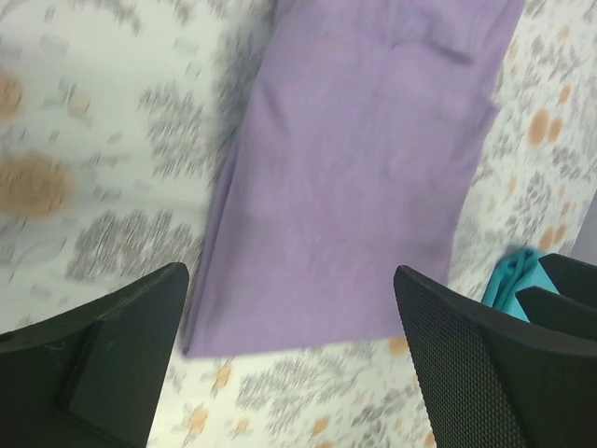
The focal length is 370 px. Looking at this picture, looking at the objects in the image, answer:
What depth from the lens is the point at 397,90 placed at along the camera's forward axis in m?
0.262

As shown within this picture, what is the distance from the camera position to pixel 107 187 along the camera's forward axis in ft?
0.581

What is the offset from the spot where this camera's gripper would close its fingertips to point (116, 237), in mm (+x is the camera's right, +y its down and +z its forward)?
(-88, -13, 37)

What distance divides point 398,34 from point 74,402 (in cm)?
26.7

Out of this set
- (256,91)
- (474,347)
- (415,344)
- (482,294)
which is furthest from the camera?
(482,294)

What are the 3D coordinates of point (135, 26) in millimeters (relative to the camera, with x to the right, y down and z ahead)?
(-70, -91, 163)

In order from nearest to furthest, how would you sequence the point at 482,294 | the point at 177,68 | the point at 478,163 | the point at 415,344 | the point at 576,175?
the point at 415,344 → the point at 177,68 → the point at 478,163 → the point at 482,294 → the point at 576,175

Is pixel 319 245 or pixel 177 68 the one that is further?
pixel 319 245

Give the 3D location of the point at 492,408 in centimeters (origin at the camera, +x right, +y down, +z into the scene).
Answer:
(4.2, 3.8, 7.5)

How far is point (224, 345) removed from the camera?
244 mm

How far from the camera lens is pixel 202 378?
0.801 ft

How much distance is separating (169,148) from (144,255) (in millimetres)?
59

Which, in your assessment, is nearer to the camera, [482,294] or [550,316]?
[550,316]

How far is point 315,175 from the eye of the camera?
0.801ft

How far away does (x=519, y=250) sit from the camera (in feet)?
1.494

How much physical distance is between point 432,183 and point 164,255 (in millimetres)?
230

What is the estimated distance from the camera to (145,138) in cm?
18.0

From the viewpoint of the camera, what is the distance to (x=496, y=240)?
16.27 inches

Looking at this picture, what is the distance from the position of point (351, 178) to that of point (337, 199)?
18mm

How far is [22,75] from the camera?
5.80 inches

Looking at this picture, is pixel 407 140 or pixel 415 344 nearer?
pixel 415 344

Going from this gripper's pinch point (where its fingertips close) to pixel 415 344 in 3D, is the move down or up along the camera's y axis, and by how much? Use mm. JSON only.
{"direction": "down", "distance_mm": 21}

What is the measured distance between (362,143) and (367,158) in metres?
0.012

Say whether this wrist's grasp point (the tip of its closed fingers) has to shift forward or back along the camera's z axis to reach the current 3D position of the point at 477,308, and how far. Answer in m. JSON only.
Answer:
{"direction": "back", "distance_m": 0.054}

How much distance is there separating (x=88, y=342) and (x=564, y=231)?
2.039ft

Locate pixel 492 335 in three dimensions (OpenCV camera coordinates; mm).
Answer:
(42, 23, 76)

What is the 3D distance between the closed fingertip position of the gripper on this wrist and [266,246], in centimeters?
9.1
